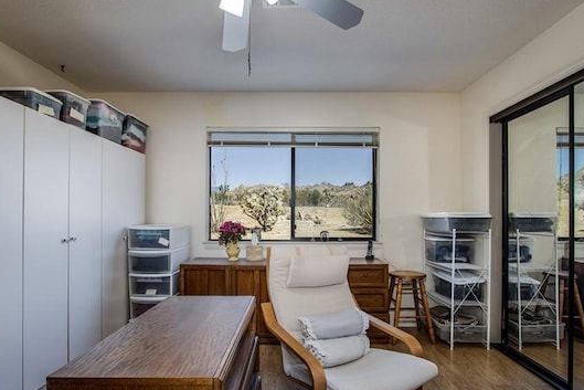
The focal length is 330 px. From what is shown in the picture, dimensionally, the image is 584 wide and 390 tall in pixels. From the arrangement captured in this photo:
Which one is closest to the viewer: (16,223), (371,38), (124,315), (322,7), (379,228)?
(322,7)

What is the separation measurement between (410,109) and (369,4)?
1.81 m

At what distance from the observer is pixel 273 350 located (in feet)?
9.91

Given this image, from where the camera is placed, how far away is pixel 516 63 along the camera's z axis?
2.87 meters

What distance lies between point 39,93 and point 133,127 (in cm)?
116

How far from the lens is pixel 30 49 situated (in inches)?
107

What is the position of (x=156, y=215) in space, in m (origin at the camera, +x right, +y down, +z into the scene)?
(-1.55, 0.24, 3.69)

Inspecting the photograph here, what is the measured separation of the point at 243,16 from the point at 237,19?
34 mm

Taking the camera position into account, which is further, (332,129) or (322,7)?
(332,129)

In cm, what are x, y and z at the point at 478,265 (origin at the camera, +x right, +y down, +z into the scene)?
(185, 71, 324)

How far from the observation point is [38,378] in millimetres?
2084

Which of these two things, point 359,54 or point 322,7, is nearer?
point 322,7

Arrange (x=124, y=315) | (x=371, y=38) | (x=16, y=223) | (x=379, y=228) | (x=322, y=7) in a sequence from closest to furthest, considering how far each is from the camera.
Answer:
(x=322, y=7), (x=16, y=223), (x=371, y=38), (x=124, y=315), (x=379, y=228)

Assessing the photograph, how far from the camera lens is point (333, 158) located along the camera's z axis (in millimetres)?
3858

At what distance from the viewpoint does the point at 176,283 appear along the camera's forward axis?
10.6 feet

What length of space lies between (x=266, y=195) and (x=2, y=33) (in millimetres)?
2610

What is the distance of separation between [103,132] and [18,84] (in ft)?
2.41

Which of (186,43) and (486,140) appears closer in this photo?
(186,43)

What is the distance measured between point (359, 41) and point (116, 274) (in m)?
2.95

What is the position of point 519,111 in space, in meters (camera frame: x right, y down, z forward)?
(2.02, -0.74, 2.98)

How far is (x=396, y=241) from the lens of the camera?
3.73 m

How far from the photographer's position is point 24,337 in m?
2.00

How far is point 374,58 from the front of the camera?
2.95 m
